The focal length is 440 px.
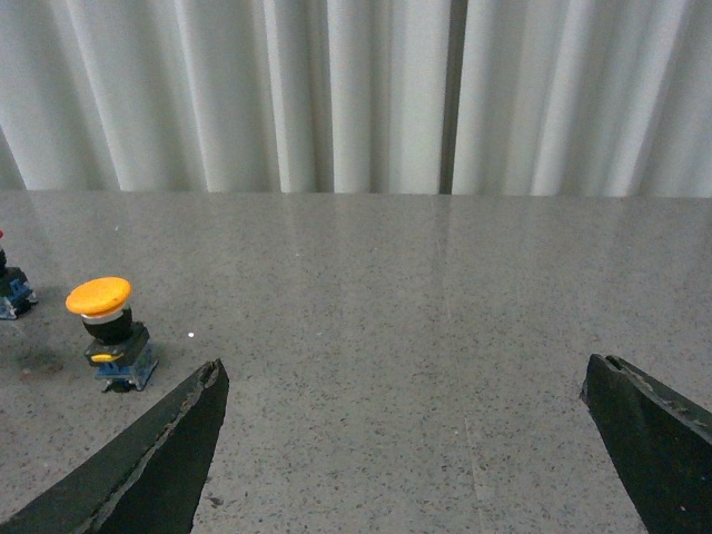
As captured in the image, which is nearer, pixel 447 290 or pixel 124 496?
pixel 124 496

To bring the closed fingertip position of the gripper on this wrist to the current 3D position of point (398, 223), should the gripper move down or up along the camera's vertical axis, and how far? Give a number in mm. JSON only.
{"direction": "up", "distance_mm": 85}

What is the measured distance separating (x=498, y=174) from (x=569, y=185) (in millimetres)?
107

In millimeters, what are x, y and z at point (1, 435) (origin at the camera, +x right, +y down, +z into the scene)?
(-226, 104, 279)

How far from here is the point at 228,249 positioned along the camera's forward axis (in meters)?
0.503

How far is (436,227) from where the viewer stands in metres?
0.550

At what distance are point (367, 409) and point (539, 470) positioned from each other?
0.110 m

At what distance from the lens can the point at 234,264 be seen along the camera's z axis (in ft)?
1.555

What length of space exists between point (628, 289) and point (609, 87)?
327 millimetres

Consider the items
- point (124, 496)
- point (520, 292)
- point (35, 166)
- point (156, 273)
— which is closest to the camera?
point (124, 496)

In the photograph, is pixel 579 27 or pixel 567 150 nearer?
pixel 579 27

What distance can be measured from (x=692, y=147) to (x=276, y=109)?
23.26 inches

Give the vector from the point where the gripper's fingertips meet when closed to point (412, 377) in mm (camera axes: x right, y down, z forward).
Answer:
(33, 55, 223)

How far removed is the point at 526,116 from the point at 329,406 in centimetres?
51.9

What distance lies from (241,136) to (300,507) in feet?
1.828

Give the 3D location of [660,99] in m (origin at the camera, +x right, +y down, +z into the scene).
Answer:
(0.398, -0.226, 0.575)

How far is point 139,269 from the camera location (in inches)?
18.25

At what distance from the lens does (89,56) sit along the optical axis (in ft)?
1.929

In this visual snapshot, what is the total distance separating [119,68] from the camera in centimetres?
60.7

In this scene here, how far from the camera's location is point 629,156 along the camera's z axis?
0.620 m

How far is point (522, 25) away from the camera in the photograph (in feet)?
1.858

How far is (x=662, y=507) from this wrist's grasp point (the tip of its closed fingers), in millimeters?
56

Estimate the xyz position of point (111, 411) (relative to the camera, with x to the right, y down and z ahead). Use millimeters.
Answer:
(-165, 94, 296)

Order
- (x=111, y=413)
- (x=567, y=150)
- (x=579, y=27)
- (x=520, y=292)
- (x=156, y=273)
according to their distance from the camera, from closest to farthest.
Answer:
(x=111, y=413)
(x=520, y=292)
(x=156, y=273)
(x=579, y=27)
(x=567, y=150)

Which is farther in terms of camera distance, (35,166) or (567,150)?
(35,166)

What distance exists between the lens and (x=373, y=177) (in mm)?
691

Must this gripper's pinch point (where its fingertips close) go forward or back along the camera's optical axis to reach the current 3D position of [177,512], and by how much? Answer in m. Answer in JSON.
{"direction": "back", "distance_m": 0.022}
